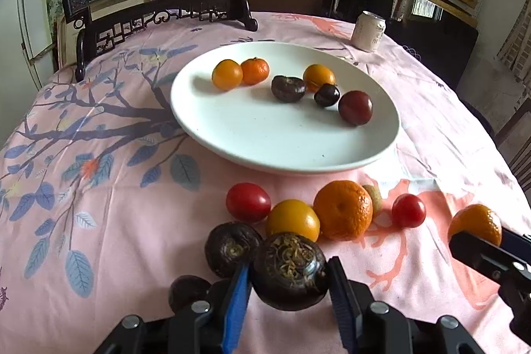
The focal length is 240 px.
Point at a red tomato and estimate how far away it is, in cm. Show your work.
Position in the image: (248, 204)
Endpoints: (225, 202), (270, 202)
Size in the image = 270 - 225 = 45 px
Actual size ~ 3.2 cm
Distance from the camera = focal length * actual size / size in the image = 240 * 3.2 / 45 = 17.1 cm
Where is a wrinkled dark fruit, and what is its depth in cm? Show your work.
Position in the image: (289, 279)
Endpoints: (250, 275), (325, 268)
Size in the image = sqrt((325 - 250)**2 + (275 - 268)**2) = 75 px
Actual size ~ 3.6 cm
Distance from the camera = focal length * actual size / size in the image = 240 * 3.6 / 75 = 11.5 cm
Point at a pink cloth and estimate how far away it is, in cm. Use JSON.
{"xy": [101, 204], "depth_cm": 16.2}
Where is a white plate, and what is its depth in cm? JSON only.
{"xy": [244, 124], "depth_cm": 22.9}
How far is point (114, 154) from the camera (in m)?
0.192
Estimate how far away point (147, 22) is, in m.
0.326
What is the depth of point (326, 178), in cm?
21.4
